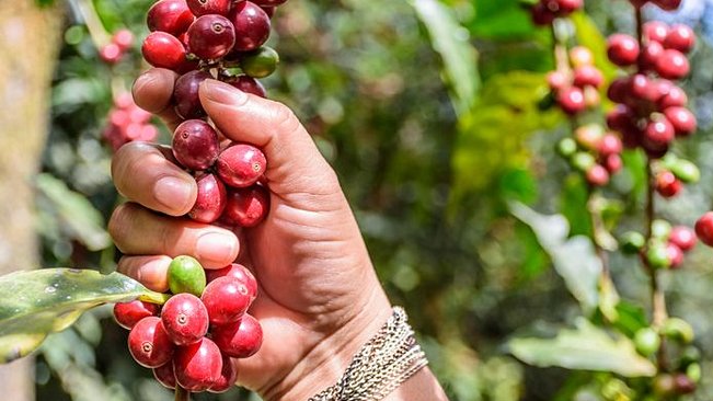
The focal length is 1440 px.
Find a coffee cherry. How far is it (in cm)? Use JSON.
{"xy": [150, 343], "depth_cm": 45.2}
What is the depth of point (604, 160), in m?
0.70
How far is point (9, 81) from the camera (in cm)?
69.7
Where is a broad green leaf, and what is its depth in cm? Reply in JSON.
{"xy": [584, 352], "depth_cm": 66.6}
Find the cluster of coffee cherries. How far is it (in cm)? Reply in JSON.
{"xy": [195, 327], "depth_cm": 44.2}
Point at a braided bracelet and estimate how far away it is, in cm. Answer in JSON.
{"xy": [352, 387], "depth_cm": 56.5}
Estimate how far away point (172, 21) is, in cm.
48.3
